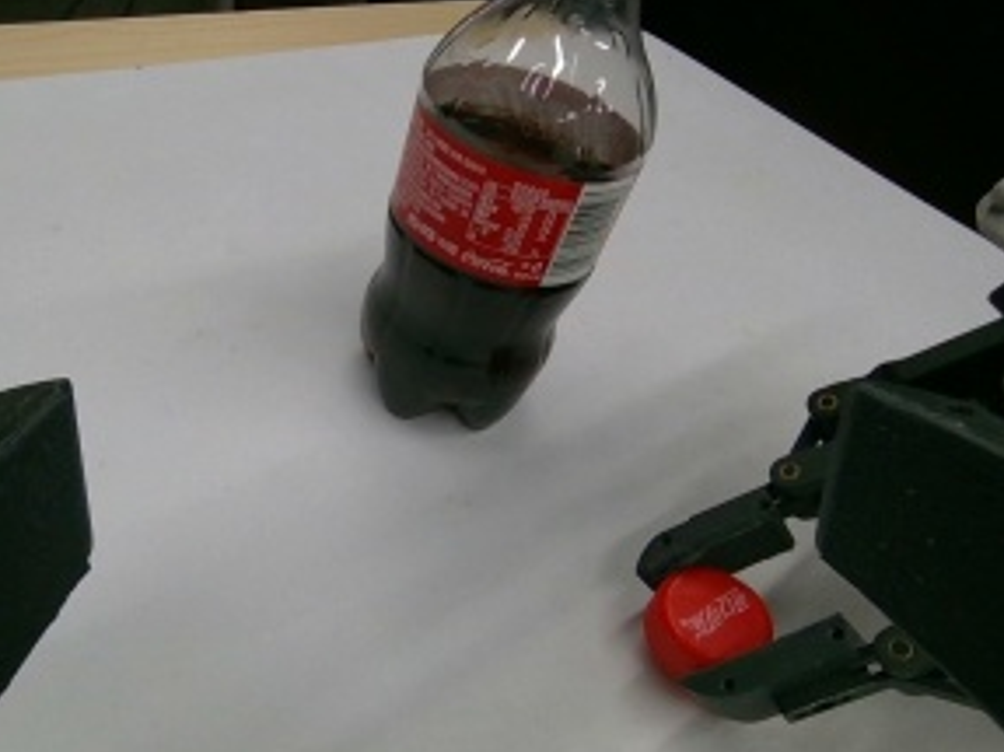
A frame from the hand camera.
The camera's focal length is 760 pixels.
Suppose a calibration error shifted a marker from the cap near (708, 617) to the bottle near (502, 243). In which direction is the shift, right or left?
Left.

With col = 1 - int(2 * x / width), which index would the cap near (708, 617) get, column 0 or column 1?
Column 0.

